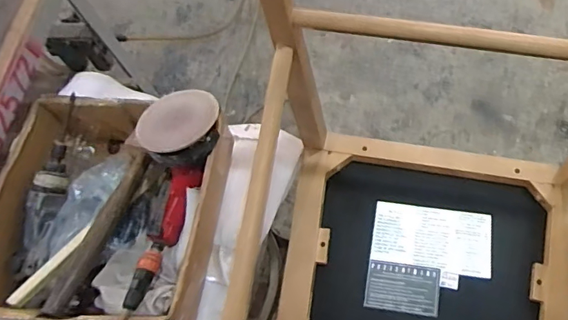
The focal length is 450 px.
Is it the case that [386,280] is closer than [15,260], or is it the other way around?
[15,260]

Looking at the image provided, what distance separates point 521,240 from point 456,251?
125 mm

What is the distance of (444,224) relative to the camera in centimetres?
81.6

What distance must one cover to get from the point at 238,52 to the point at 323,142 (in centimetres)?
99.3

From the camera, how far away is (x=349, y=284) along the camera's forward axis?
81.1 cm

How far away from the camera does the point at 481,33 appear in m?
0.512

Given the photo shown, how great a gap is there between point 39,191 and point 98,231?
10.9 cm

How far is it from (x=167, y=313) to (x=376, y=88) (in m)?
1.220

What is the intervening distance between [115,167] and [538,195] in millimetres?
730

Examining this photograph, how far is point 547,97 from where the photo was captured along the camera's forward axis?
59.45 inches

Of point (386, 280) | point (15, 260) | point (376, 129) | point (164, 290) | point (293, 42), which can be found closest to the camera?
point (293, 42)

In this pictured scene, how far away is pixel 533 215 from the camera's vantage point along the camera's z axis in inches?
31.18

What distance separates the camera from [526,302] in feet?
2.421

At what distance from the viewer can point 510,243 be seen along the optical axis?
789mm

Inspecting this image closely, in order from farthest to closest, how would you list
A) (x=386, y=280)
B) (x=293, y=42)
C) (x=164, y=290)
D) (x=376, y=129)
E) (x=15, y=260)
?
1. (x=376, y=129)
2. (x=386, y=280)
3. (x=15, y=260)
4. (x=164, y=290)
5. (x=293, y=42)

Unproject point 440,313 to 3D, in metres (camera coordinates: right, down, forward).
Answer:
(0.269, 0.263, 0.765)

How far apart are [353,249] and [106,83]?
0.620 metres

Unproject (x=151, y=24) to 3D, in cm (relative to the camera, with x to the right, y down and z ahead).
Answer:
(-51.4, -54.5, 190.2)

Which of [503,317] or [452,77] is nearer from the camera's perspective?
[503,317]

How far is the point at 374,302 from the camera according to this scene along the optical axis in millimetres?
788

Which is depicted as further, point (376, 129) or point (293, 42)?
point (376, 129)

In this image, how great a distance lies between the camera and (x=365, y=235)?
850mm

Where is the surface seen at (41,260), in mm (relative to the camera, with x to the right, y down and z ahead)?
(-332, 138, 725)
